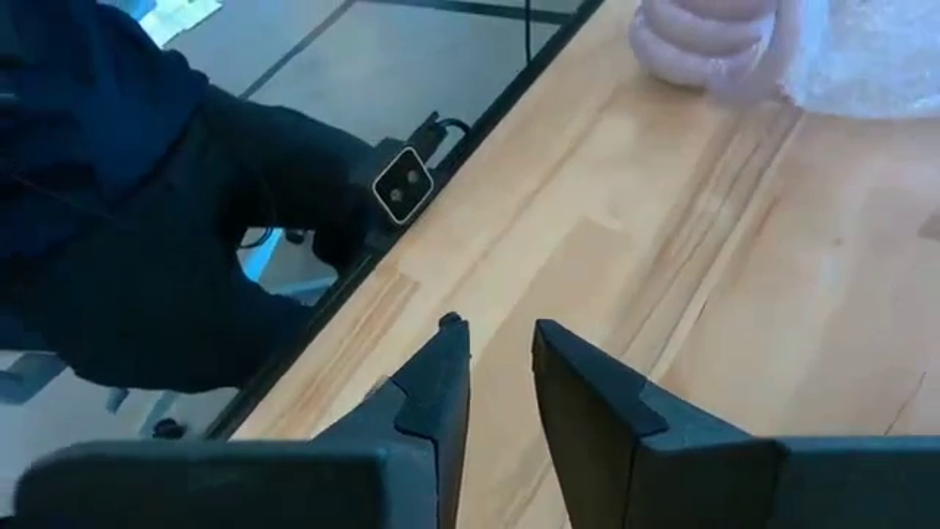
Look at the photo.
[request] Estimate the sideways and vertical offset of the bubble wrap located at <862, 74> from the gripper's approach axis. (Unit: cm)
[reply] 24.5 centimetres right, then 6.5 centimetres up.
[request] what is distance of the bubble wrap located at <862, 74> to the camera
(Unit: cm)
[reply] 30.7 centimetres.
